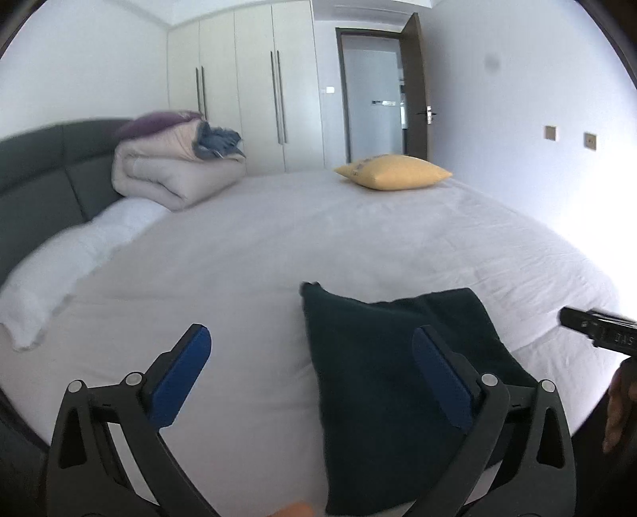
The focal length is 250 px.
Q1. distance from the yellow pillow at (392, 172) to the spot at (238, 84)? Answer in centimetres. Reply in plain English.
A1. They're about 194.7 cm apart.

Q2. I'd like to know which is nearer the camera: the rolled beige duvet at (171, 171) or the spot at (236, 271). Reply in plain English.
A2. I'd say the spot at (236, 271).

Q3. Please identify which of the dark green garment at (390, 382) and the yellow pillow at (392, 172) is nearest the camera. Reply in plain English.
A3. The dark green garment, it seems.

Q4. Give me the direct distance from the dark green garment at (390, 382) to the rolled beige duvet at (171, 171). Answer in centimetres. Reply in plain English.
A4. Around 109.2 cm.

Q5. I'd like the distance from the camera to the spot at (238, 84). Answer in centimetres. Reply in plain English.
A5. That's 183.8 cm.

Q6. Less than 70 cm from the camera: is that where the white bed sheet at (279, 246) is? True or false?
A6. True.

Q7. Depth estimate for the spot at (313, 458), please. Answer in centimetres. Reply in plain English.
A7. It's roughly 16.0 cm from the lens.

Q8. please estimate depth for the spot at (285, 291)
Answer in centimetres. Reply in plain English.
A8. The spot at (285, 291) sits about 38.4 cm away.

